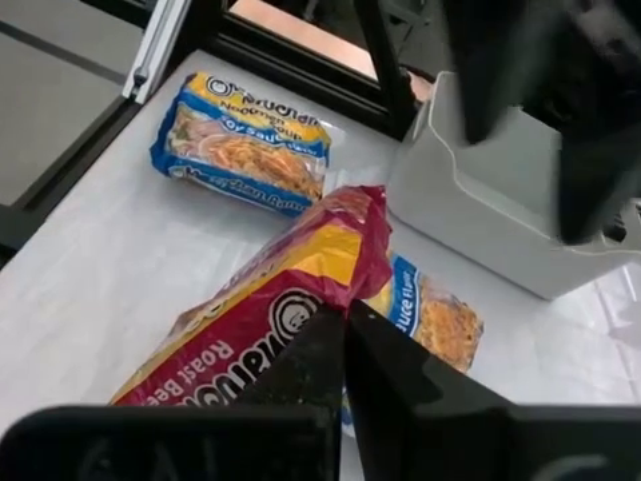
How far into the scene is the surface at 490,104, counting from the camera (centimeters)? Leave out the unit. 11.8
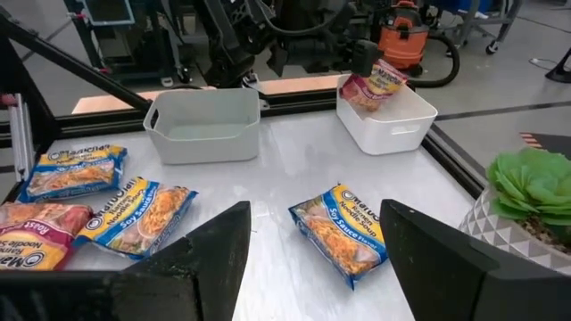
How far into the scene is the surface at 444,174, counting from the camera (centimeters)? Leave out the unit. 51.1
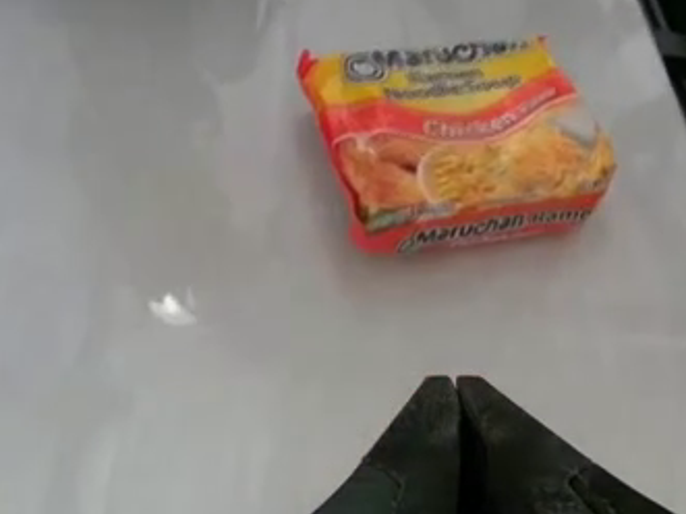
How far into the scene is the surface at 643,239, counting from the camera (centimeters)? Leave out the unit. 32.2
